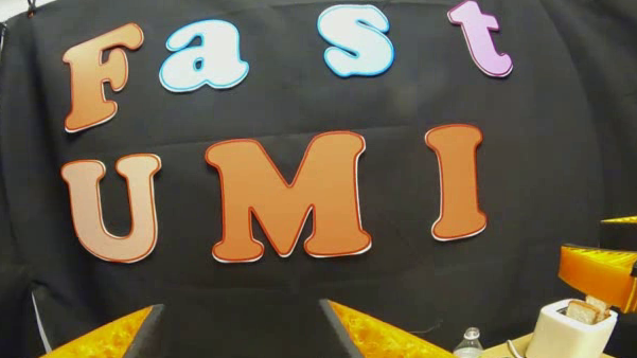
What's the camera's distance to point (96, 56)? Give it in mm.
758 mm
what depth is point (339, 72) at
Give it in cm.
76 cm
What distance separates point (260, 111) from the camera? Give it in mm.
749 mm
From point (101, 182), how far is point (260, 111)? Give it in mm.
452 mm
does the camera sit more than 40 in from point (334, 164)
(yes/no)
No
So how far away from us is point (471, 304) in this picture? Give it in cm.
71 cm
